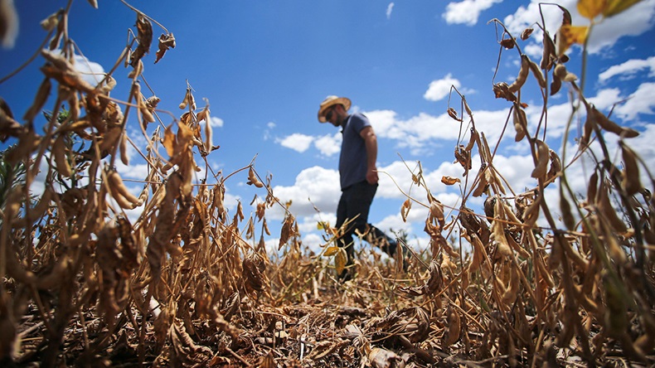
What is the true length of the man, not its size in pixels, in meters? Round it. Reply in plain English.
Along its longest axis, the man measures 1.7 m.
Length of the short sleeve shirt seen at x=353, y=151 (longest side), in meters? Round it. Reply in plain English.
Physically, the short sleeve shirt seen at x=353, y=151 is about 0.7 m in length.
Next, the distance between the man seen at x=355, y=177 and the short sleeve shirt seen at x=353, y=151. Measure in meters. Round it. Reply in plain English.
distance from the man seen at x=355, y=177 to the short sleeve shirt seen at x=353, y=151 is roughly 0.3 m
